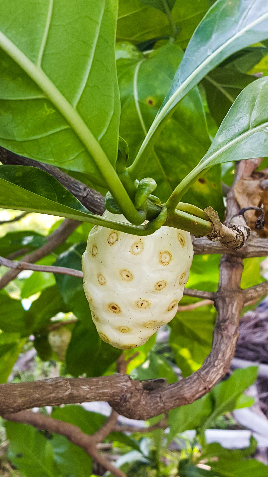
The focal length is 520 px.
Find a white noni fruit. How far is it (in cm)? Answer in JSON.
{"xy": [134, 280], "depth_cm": 30.9}
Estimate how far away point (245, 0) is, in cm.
32.7
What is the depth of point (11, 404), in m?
0.332
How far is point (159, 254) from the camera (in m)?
0.309
